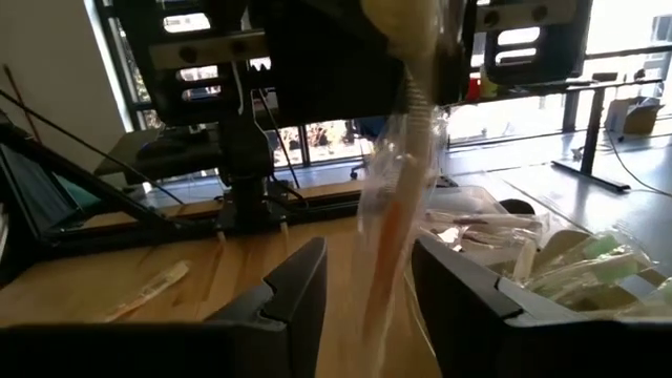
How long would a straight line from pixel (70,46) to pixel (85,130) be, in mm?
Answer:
Roughly 713 mm in a straight line.
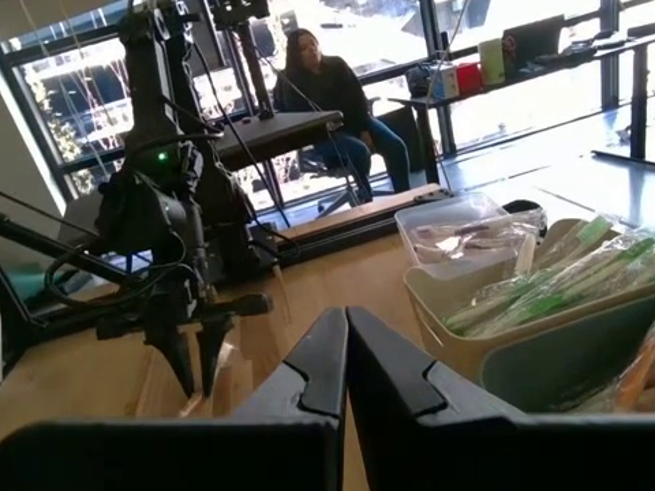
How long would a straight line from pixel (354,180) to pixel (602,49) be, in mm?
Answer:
Roughly 1454 mm in a straight line.
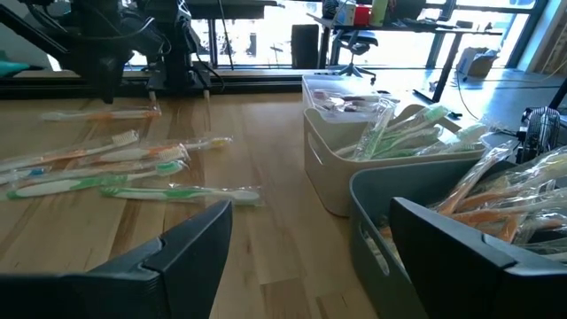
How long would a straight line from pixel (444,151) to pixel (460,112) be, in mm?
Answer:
Roughly 2951 mm in a straight line.
